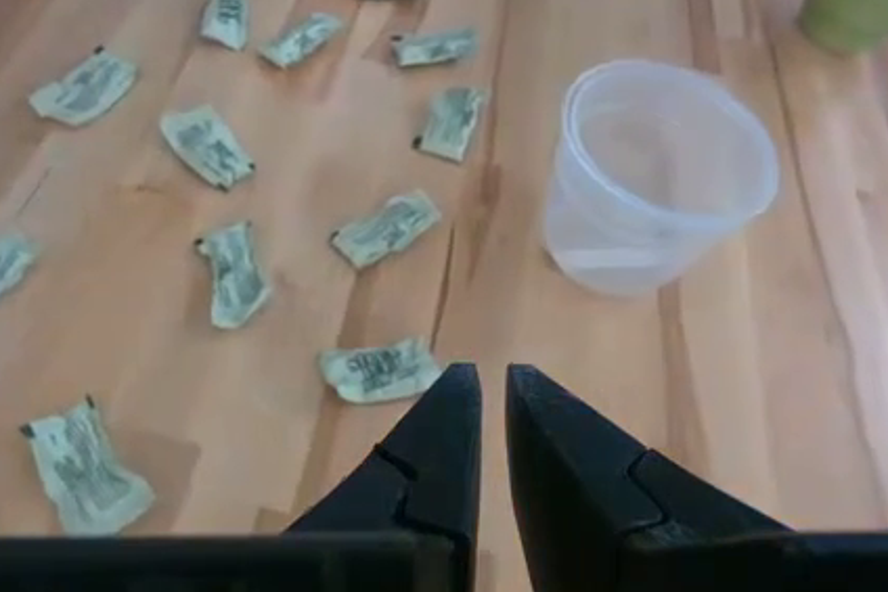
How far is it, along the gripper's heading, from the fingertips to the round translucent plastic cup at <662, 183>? Still 292 millimetres.
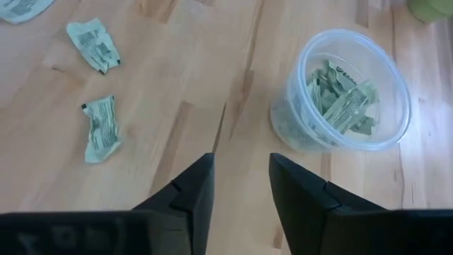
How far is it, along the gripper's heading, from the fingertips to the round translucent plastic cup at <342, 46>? Still 122 millimetres.
